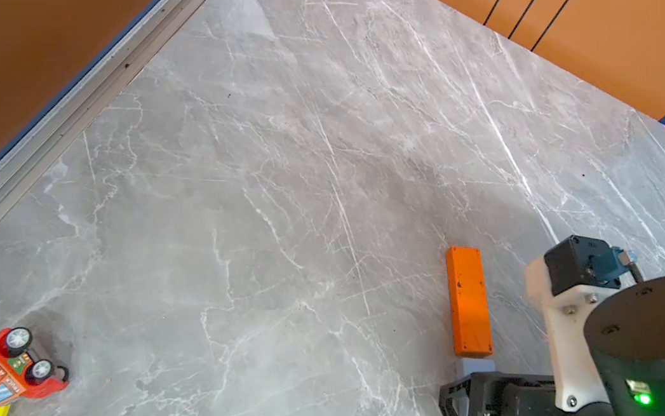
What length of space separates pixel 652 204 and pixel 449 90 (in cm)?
27.1

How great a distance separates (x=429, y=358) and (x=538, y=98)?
348 mm

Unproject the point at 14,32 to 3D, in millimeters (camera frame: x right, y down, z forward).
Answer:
(-245, -127, 367)

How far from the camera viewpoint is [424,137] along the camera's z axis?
1.463 ft

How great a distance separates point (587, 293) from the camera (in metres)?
0.227

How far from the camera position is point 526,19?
21.43 inches

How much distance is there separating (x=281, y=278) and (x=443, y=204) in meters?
0.171

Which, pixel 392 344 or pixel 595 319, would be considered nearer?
pixel 595 319

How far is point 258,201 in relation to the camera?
374 millimetres

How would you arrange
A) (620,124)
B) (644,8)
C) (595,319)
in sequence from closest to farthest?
1. (595,319)
2. (644,8)
3. (620,124)

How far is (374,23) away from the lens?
511 mm

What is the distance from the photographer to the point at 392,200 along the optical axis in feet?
1.314

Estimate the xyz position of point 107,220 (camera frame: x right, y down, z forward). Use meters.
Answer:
(-0.168, 0.010, 0.342)

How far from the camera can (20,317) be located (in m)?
0.300

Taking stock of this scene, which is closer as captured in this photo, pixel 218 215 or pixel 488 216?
pixel 218 215

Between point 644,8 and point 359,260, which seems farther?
point 644,8

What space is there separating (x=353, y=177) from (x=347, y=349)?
0.151 m

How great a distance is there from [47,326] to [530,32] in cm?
59.3

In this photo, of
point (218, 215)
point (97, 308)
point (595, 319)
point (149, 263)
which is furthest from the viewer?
point (218, 215)

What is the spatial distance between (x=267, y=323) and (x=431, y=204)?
0.614ft

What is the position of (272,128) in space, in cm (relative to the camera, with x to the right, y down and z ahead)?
(-5.4, -6.8, 41.2)

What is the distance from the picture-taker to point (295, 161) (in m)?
0.400

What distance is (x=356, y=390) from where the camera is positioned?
1.031 feet
